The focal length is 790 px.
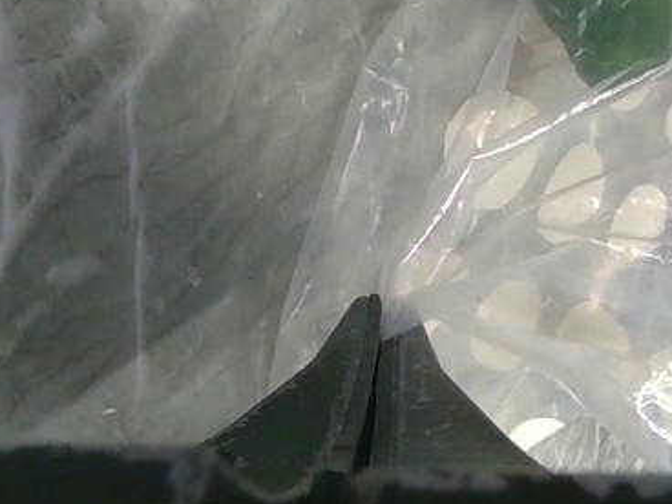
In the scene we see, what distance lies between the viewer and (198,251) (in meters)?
0.154

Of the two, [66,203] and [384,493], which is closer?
[384,493]

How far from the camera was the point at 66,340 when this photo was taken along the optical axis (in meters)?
0.144

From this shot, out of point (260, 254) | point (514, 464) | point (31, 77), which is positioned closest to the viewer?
point (514, 464)

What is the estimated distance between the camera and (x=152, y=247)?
0.148m

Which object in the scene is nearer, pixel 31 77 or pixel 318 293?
pixel 31 77

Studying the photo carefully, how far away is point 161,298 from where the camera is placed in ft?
0.501

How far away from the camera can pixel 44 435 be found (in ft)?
0.485

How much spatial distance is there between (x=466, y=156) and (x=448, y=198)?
0.011 m

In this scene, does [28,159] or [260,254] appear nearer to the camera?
[28,159]

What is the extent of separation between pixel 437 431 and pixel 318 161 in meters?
0.089

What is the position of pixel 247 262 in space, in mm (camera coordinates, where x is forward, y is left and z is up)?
(162, 17, -2)

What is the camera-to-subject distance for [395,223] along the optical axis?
0.596ft

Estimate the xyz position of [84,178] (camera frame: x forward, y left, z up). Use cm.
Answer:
(13.5, 4.1, 1.2)

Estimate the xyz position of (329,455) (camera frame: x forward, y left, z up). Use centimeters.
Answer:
(7.9, 0.0, -2.0)

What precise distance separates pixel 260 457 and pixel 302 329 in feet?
0.325

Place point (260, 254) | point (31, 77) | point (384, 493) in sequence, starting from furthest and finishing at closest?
1. point (260, 254)
2. point (31, 77)
3. point (384, 493)

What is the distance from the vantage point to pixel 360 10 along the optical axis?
157 mm

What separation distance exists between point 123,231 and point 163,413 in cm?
4.1

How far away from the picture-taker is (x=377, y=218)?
0.586 ft

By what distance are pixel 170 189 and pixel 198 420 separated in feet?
0.170

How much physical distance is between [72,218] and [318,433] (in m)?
0.071

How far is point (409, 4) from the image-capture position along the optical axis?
16.4 centimetres
